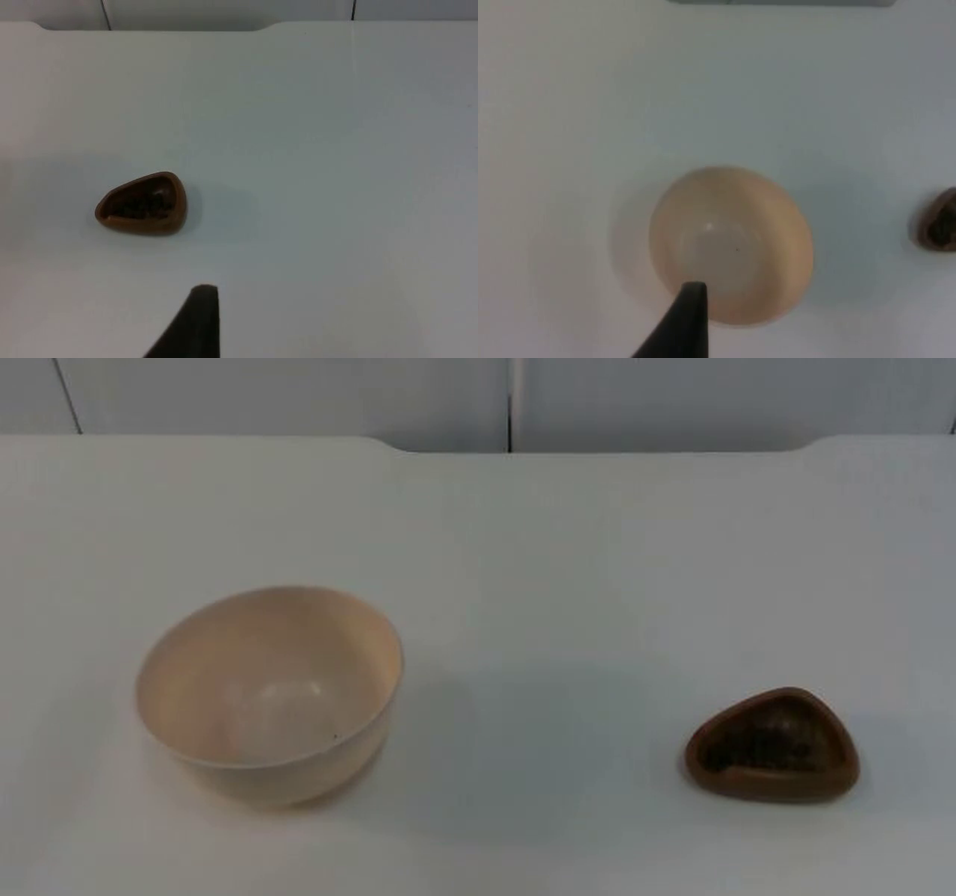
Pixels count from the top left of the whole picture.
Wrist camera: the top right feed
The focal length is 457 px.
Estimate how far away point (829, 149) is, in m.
0.551
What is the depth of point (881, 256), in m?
0.498
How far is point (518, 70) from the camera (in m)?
0.498
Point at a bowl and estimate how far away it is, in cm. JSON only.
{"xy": [730, 245], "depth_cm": 45.6}
